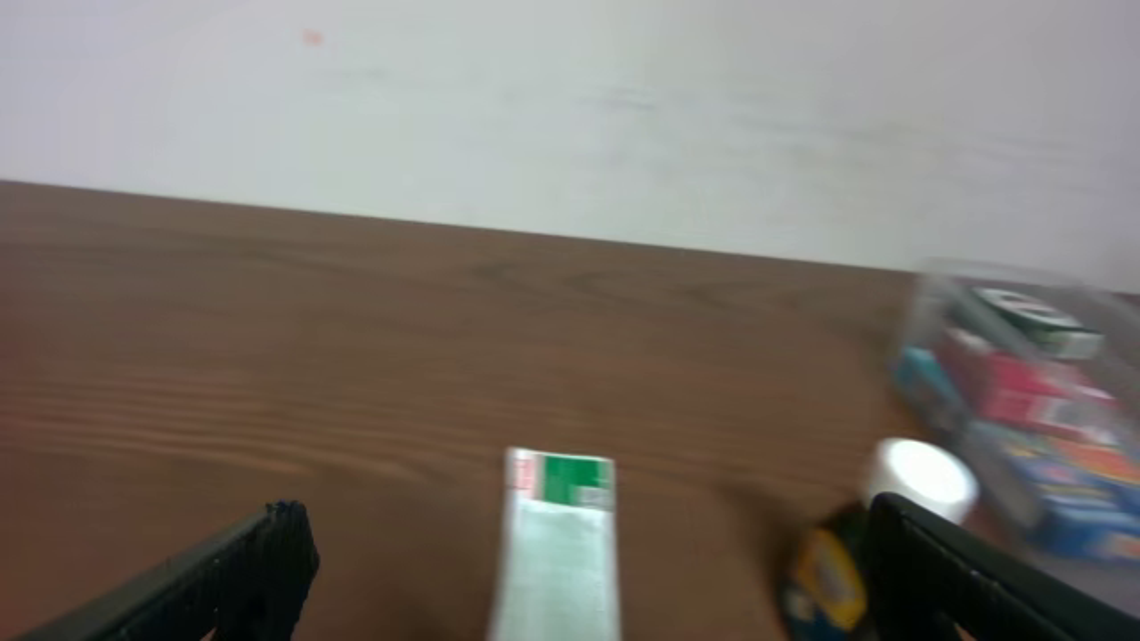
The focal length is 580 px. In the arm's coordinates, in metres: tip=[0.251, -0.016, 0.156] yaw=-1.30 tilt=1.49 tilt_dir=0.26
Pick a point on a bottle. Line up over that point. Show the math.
Bottle: at (920, 472)
Going straight down, the gripper lands: below the picture
Offset right in the picture ≈ 0.137 m
Offset up in the picture ≈ 0.089 m
Picture right, in the arm's axes = (cos(yaw), sin(yaw)) = (cos(-1.30), sin(-1.30)) = (0.267, -0.964)
Picture up, in the arm's axes = (-sin(yaw), cos(yaw)) = (0.964, 0.267)
Move = offset right * picture right + offset up * picture up = 0.137 * (0.267, -0.964) + 0.089 * (0.964, 0.267) = (0.122, -0.108) m
Goal = tip + move = (0.251, -0.016) + (0.122, -0.108) = (0.373, -0.124) m
Distance to move = sqrt(0.122^2 + (-0.108)^2) = 0.163 m
Lined up before the move (within 0.02 m)? 0.163 >= 0.02, so no
